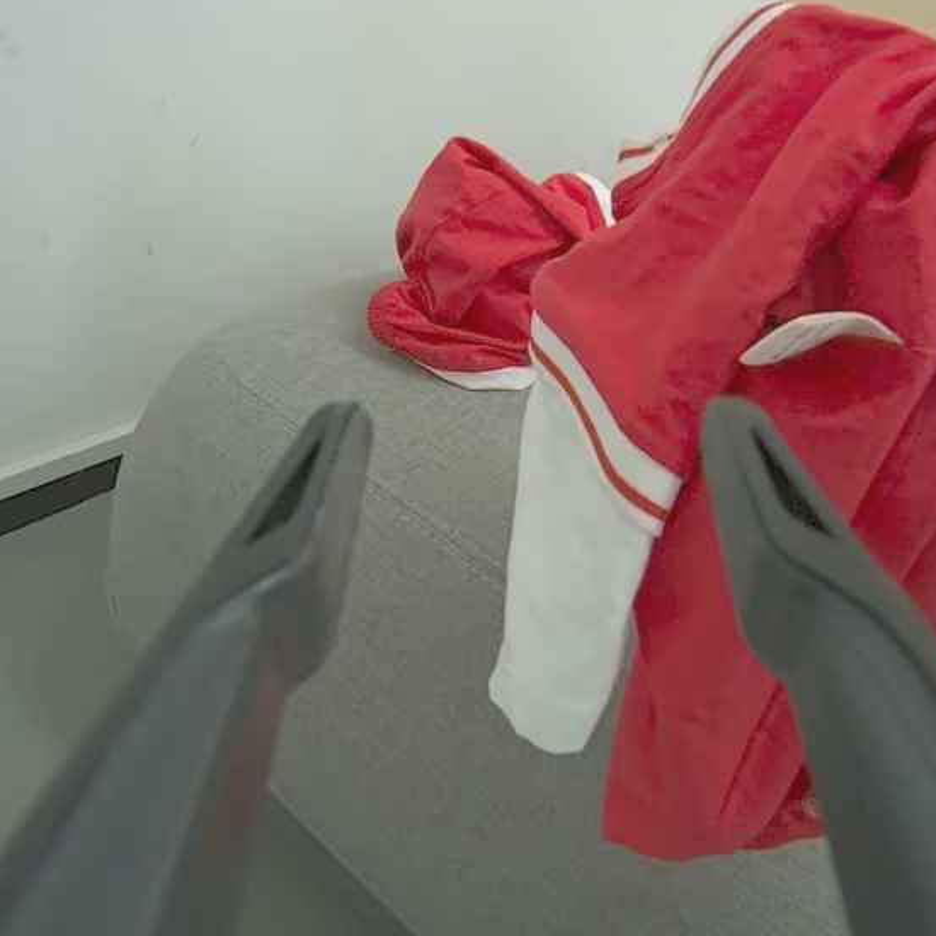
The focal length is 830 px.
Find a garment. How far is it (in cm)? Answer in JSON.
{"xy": [489, 223], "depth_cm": 49.1}
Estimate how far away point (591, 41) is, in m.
1.156
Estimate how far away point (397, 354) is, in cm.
51.3
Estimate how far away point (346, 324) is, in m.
0.537
